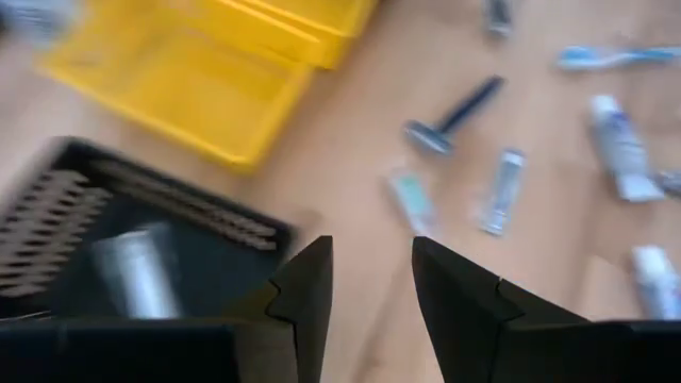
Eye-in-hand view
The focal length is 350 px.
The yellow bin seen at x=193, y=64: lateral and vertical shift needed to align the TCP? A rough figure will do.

Left 6 in, up 2 in.

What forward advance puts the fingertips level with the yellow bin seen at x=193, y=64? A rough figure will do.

9 in.

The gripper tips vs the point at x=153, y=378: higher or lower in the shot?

Higher.

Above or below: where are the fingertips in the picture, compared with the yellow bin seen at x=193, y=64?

Below.

